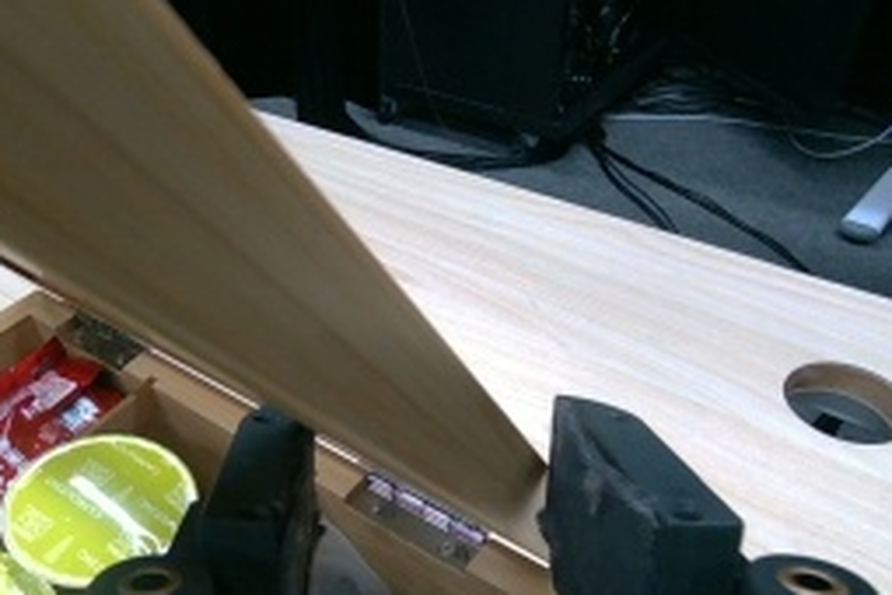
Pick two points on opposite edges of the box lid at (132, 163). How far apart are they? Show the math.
True size ~ 1.8 cm
Opposite edges: (62, 293), (197, 44)
Size in pixels = sqrt((197 - 62)**2 + (293 - 44)**2) = 283 px
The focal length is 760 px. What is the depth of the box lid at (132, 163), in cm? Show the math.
Distance from the camera = focal length * true size / size in pixels = 760 * 1.8 / 283 = 4.8 cm
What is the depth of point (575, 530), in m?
0.088
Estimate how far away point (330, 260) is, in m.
0.060
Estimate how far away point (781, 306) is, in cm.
37.4
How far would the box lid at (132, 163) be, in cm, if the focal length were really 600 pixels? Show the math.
Distance from the camera = focal length * true size / size in pixels = 600 * 1.8 / 283 = 3.8 cm
